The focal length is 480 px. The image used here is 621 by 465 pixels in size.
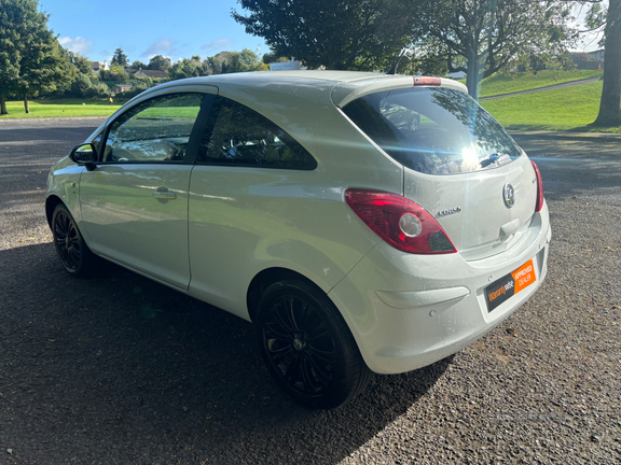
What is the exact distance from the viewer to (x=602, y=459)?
7.33ft

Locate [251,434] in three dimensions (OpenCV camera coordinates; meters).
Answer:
(-0.30, 1.03, 2.44)

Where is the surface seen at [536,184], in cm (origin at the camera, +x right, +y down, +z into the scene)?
(146, -31, 310)

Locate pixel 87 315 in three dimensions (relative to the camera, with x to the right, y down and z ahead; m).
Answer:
(-1.74, 0.65, 3.72)

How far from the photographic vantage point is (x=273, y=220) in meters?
2.51

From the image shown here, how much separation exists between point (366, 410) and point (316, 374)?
360 millimetres

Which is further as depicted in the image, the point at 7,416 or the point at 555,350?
the point at 555,350

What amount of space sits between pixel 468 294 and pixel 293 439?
113 centimetres

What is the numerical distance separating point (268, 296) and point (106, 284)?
236 cm

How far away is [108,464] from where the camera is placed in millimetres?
2238

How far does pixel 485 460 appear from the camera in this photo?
7.37 feet

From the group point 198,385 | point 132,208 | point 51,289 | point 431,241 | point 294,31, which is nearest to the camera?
point 431,241

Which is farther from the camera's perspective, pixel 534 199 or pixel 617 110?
pixel 617 110

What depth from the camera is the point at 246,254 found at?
2.68 metres

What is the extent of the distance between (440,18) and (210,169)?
2314 centimetres

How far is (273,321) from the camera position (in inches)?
106

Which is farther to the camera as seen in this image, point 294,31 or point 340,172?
point 294,31

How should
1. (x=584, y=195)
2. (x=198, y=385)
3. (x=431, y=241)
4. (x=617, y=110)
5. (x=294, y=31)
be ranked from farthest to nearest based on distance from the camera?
(x=294, y=31) → (x=617, y=110) → (x=584, y=195) → (x=198, y=385) → (x=431, y=241)

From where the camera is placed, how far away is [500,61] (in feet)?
85.9

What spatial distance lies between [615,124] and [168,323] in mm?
22647

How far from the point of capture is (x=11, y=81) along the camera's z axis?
40093 millimetres

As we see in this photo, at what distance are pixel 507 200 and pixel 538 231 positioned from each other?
0.48m

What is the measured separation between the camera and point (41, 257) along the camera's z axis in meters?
5.00
